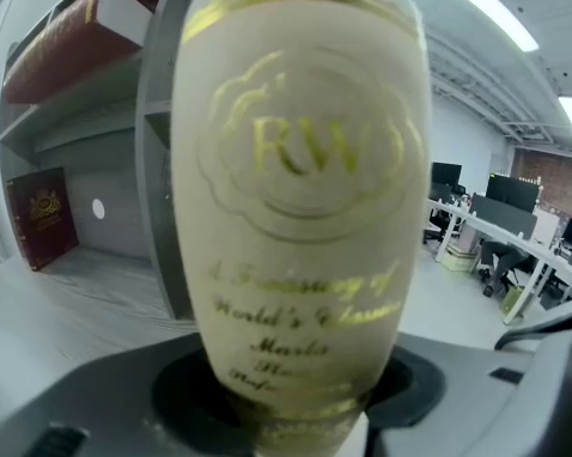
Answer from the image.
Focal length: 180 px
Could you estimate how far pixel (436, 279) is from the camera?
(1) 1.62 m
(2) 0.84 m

(1) 1.62 m

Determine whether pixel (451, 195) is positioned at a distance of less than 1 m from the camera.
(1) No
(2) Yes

(1) No

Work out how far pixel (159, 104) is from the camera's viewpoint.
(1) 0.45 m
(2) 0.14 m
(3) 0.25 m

(2) 0.14 m

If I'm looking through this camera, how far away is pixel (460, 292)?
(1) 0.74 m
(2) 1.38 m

(2) 1.38 m

